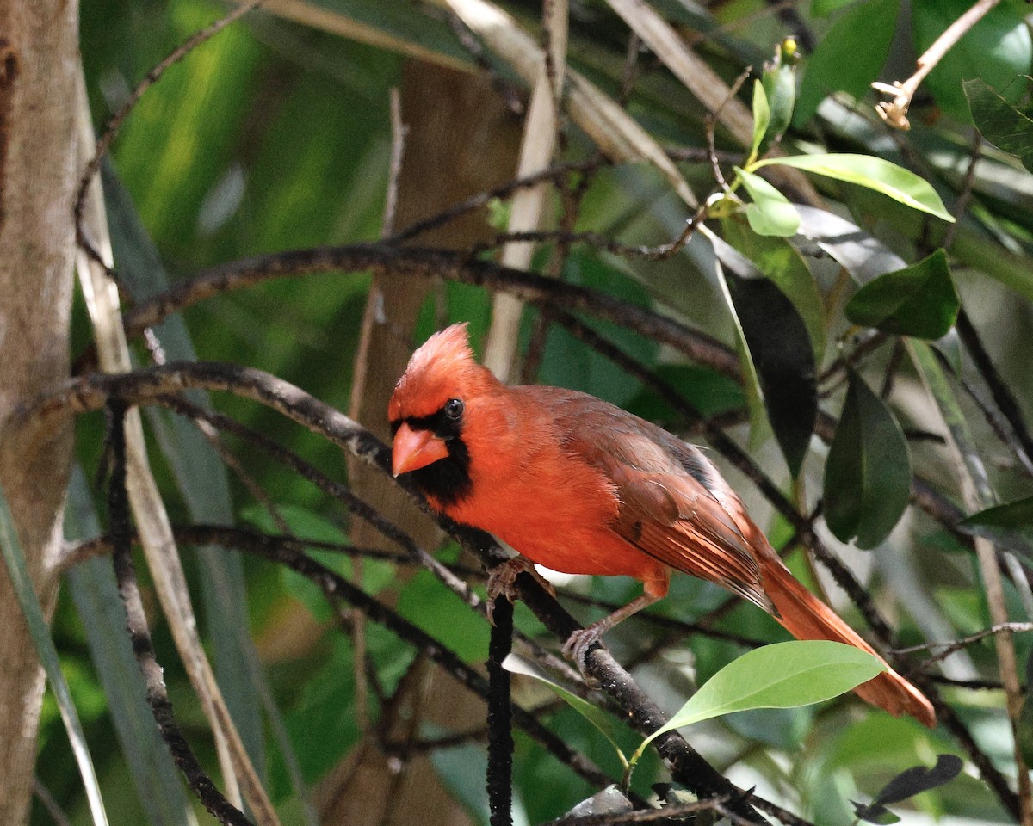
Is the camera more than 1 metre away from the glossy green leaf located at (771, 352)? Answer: No.
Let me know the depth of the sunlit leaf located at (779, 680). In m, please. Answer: 0.494 metres.
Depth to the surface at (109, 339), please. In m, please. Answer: 0.688 metres.
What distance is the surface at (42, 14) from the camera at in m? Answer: 0.648 metres.
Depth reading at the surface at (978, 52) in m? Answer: 0.617 metres.
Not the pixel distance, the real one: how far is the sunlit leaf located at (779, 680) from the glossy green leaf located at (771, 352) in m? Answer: 0.159 metres.
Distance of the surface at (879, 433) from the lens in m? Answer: 0.625 metres.
